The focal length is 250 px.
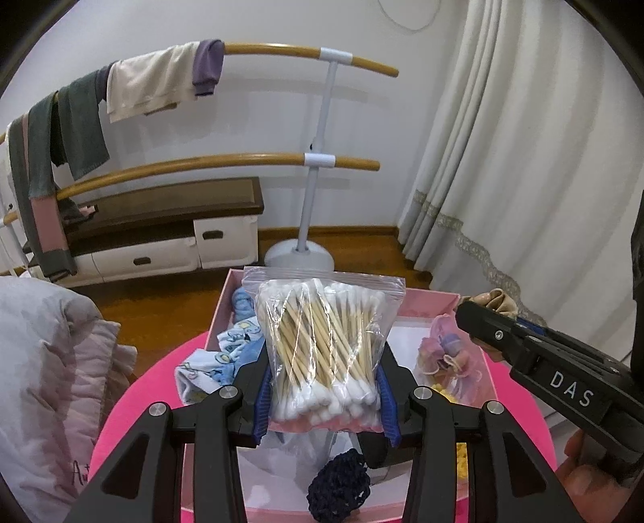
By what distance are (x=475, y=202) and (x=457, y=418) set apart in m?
1.32

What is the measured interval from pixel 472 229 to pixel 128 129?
5.874ft

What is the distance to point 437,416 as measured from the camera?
0.06m

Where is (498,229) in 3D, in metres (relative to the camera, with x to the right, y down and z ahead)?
(0.844, -0.240, 0.971)

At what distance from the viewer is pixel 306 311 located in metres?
0.10

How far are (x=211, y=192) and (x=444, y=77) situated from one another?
1.42 metres

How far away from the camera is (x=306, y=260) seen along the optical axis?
55.04 inches

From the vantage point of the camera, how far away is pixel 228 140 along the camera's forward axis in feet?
3.41

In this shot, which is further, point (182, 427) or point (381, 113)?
point (381, 113)

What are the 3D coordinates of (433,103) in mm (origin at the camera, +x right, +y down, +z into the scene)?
(643, -1000, 1076)

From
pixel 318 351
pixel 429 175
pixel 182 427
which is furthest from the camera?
pixel 429 175

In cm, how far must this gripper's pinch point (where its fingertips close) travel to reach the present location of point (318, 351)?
3.6

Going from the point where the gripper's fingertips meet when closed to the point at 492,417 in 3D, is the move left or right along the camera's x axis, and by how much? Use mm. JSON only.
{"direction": "right", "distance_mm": 53}

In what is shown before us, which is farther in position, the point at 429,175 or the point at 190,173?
the point at 429,175

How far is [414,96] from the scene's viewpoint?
1.04 m

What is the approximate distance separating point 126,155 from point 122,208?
10.98 inches

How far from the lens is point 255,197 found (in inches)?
44.84

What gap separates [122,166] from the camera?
918 mm

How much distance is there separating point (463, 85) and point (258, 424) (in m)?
1.67

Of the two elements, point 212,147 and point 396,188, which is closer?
point 212,147

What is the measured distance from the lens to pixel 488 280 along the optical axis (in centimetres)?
105.0

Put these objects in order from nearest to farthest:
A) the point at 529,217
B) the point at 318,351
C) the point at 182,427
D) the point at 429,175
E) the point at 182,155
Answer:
1. the point at 182,427
2. the point at 318,351
3. the point at 529,217
4. the point at 182,155
5. the point at 429,175

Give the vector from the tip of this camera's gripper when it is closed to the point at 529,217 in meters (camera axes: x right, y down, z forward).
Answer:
(0.889, -0.304, 0.656)

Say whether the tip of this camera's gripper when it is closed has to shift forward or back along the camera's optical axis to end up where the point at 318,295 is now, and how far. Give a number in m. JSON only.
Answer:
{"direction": "back", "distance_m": 0.023}

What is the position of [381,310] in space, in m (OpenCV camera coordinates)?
(0.027, 0.013, 0.108)

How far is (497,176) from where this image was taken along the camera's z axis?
911 millimetres

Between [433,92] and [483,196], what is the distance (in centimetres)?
65.1
